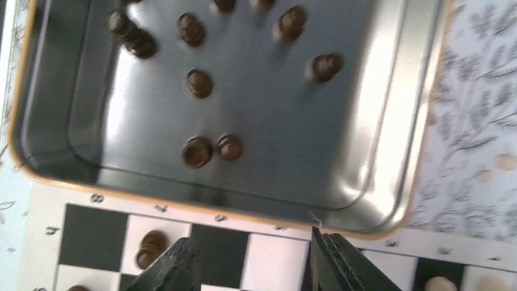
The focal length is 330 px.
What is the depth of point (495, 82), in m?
0.21
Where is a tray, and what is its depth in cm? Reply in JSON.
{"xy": [109, 115], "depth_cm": 19.0}
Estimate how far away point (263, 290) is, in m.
0.21
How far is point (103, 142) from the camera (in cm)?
19.1
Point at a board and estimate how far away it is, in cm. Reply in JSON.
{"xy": [89, 227], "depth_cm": 19.5}
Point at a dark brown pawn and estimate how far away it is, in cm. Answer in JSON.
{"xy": [191, 26], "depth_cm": 16.7}
